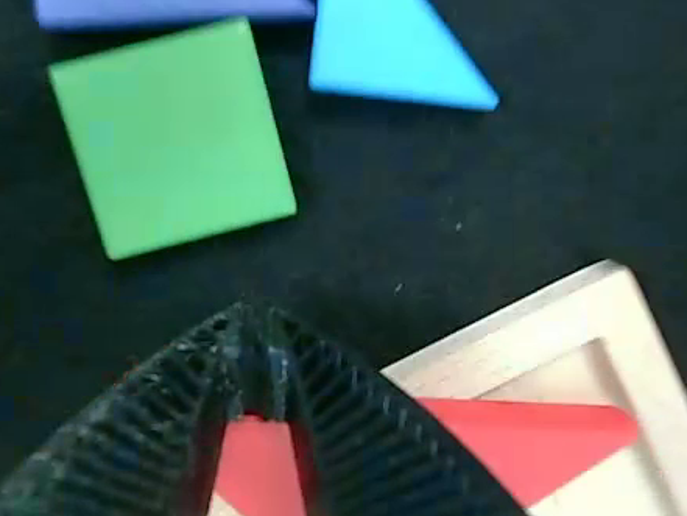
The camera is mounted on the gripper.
Prompt: If this photo were mirrored horizontally, would the light blue triangle @ (384, 21) appear to the right or left of the red triangle @ (524, 435)?
Response: right

Prompt: If the image were mistakenly rotated 180 degrees, which side of centre would the red triangle @ (524, 435) land on, left or right?
Response: left

Prompt: Which side of centre, right or left, is the only one the green square is present in?
Response: left

Prompt: In the image, which direction should the light blue triangle @ (384, 21) be nudged to increase its distance from the green square, left or right?
Response: right

